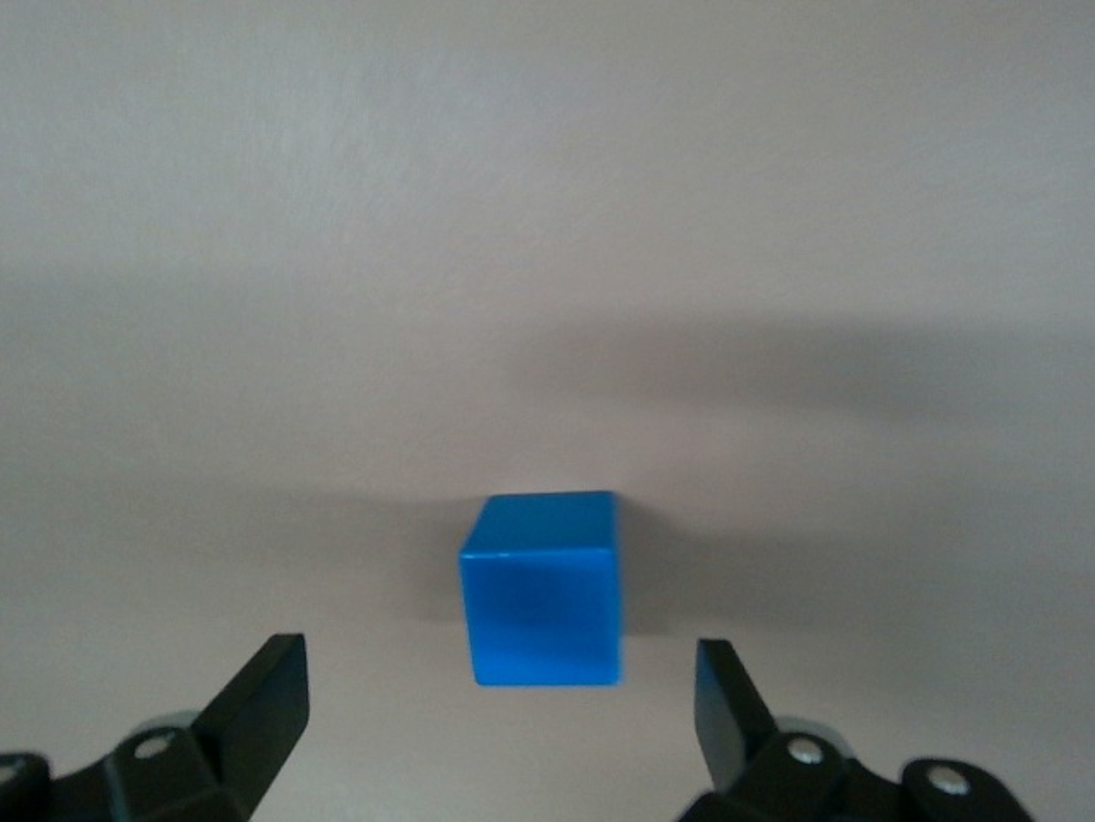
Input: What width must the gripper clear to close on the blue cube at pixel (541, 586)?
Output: Around 5.1 cm
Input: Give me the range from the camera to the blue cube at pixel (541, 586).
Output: Around 20.9 cm
